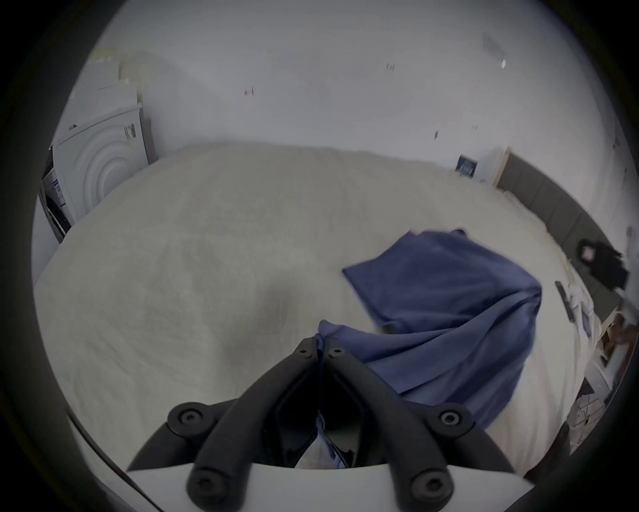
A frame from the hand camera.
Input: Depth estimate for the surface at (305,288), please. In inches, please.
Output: 8.3 inches
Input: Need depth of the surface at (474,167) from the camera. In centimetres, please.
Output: 88.3 centimetres
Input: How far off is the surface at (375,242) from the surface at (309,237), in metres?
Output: 0.102 metres
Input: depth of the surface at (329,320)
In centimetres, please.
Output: 18.7 centimetres
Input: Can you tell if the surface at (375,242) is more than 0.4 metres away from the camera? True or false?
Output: false
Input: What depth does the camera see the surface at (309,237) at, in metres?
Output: 0.272 metres
